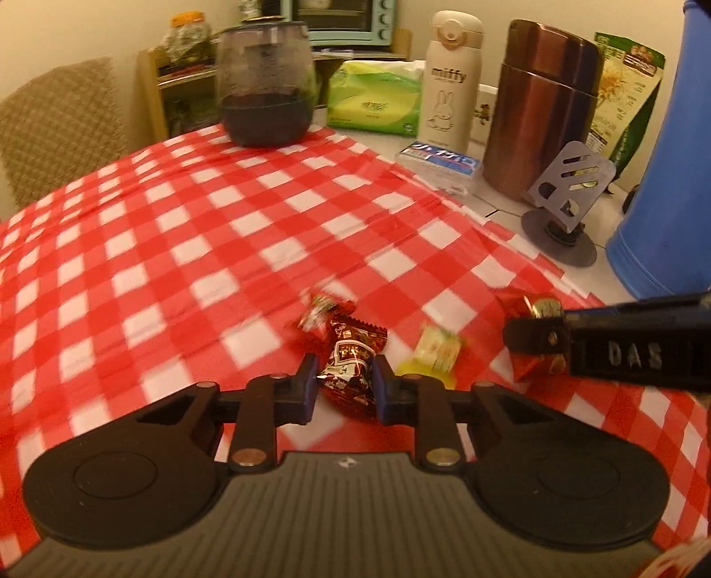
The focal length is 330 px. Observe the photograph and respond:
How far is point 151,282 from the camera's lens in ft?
0.70

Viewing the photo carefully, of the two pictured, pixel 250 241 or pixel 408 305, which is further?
pixel 250 241

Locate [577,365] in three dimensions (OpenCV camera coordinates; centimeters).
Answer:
(8.4, 3.1, 9.6)

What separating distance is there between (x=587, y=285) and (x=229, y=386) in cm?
28.6

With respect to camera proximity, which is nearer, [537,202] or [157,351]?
[157,351]

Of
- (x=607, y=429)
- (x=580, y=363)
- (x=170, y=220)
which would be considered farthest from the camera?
(x=170, y=220)

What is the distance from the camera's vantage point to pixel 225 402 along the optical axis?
3.55 inches

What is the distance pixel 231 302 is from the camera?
0.20 meters

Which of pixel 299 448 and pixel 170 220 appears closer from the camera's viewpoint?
pixel 299 448

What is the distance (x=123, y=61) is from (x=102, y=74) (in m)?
0.22

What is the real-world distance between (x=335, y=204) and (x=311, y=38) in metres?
0.94

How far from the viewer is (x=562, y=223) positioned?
0.23 meters

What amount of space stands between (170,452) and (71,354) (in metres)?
0.18

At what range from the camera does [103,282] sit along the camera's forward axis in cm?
20.9

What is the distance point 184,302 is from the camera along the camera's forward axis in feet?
0.66

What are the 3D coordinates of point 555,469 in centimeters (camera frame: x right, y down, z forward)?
(4.2, 3.8, 4.8)

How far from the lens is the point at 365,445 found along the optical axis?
145mm

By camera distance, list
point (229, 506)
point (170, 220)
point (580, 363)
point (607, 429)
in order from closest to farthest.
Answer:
point (229, 506), point (580, 363), point (607, 429), point (170, 220)

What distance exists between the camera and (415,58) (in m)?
1.03

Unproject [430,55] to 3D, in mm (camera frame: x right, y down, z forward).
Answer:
(97, -258, 307)

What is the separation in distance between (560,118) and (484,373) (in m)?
0.27

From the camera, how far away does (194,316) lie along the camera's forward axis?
19.4cm

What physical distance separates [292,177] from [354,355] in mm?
232
